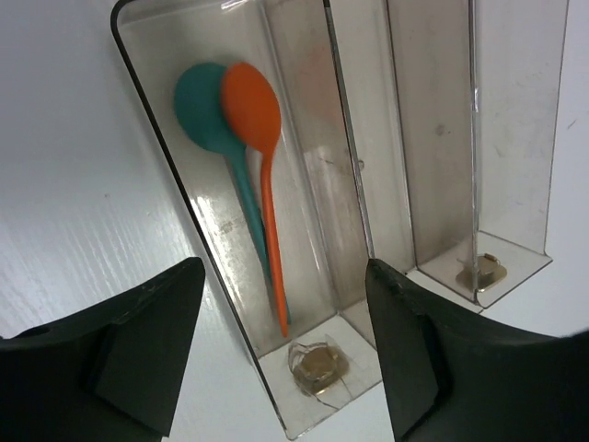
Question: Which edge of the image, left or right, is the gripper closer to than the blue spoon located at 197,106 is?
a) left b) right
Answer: b

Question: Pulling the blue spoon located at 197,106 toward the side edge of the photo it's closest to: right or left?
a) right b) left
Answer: b

